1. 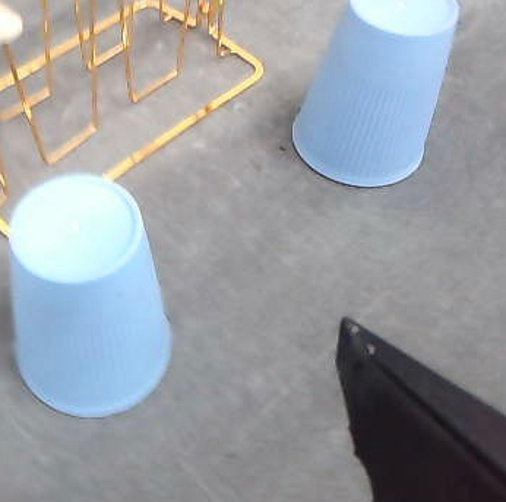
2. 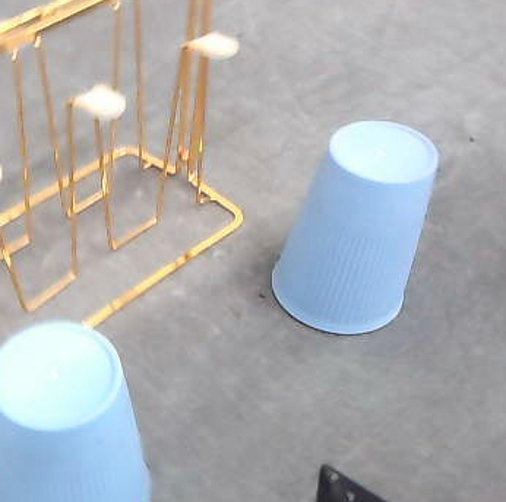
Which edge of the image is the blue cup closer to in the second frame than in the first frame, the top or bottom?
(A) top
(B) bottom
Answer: B
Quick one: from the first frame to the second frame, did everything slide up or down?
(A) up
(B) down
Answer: B
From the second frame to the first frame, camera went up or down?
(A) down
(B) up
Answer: A
